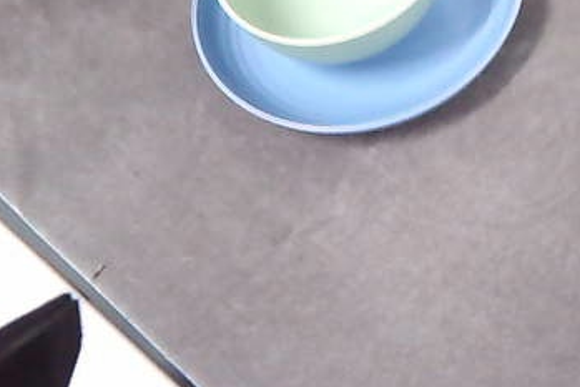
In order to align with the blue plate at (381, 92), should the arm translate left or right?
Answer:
Right
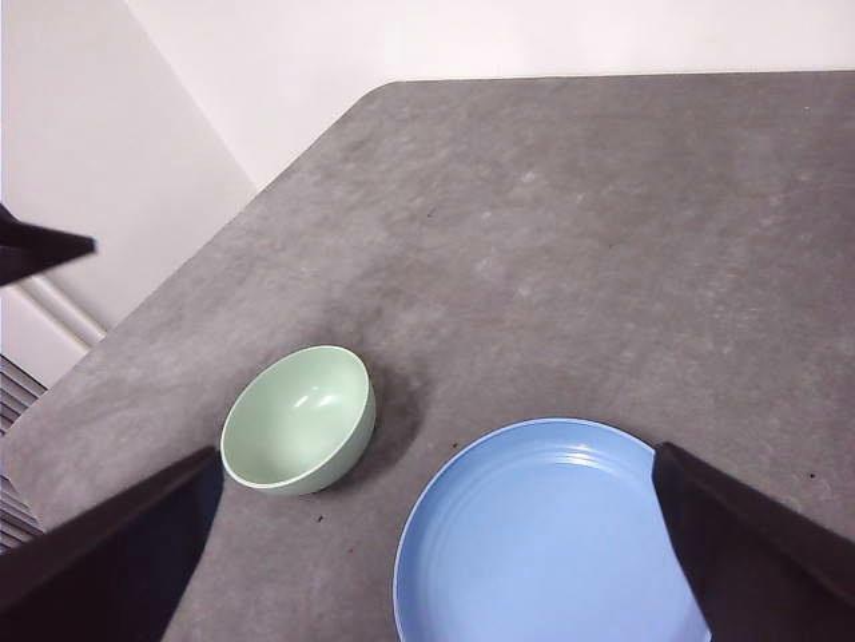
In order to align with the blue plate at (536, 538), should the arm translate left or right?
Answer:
Right
